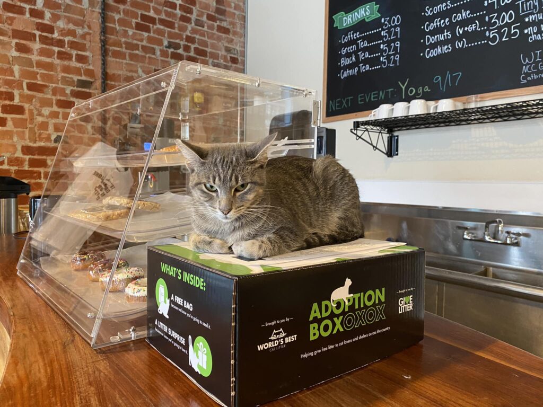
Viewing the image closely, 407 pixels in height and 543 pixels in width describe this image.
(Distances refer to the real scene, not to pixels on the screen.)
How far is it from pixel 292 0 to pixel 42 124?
2.21m

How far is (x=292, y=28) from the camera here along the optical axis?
10.2 ft

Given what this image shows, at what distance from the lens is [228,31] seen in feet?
11.6

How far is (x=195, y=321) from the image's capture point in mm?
584

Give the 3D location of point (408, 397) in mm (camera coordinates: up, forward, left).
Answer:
(-292, 544, -206)

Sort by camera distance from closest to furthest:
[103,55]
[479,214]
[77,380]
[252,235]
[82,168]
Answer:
[77,380] < [252,235] < [82,168] < [479,214] < [103,55]

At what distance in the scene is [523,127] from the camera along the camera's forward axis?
5.58ft

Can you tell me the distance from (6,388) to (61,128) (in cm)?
252

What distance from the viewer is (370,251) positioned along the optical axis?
2.34 ft

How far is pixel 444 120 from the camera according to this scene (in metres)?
1.90

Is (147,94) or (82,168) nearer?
(147,94)

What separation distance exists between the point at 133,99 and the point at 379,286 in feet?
2.64

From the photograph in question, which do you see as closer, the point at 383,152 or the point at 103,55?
the point at 383,152

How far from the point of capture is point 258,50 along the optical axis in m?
3.49

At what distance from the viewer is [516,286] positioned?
1247mm

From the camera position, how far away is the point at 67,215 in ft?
3.77

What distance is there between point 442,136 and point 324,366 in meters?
1.79

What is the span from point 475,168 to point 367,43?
3.74 ft

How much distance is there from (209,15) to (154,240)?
3.11 m

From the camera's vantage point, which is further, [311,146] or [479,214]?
[479,214]

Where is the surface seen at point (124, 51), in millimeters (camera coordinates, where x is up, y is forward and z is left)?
(1226, 2916, 1187)

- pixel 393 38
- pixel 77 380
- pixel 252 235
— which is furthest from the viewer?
pixel 393 38

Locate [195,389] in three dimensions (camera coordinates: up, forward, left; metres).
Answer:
(-0.29, 0.56, 0.12)
